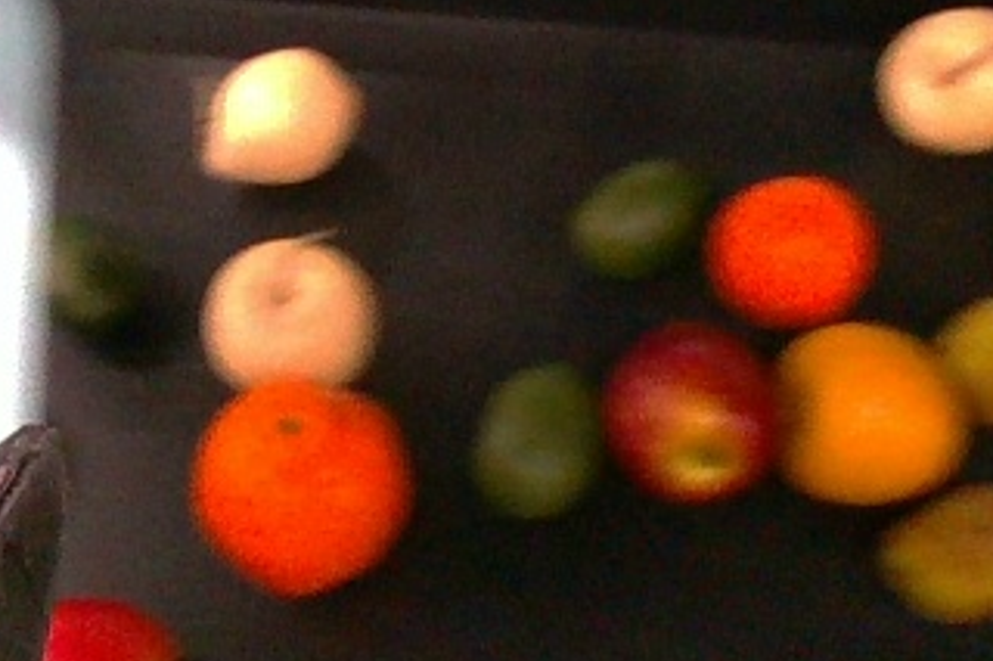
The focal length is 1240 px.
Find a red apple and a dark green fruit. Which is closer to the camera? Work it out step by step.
Red apple: pixel (687, 401), depth ≈ 58.4 cm
Dark green fruit: pixel (640, 221), depth ≈ 68.6 cm
Depths: 58.4 < 68.6
Answer: red apple
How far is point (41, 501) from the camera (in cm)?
9.5
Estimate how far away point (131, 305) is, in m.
0.689
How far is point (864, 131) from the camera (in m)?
0.776
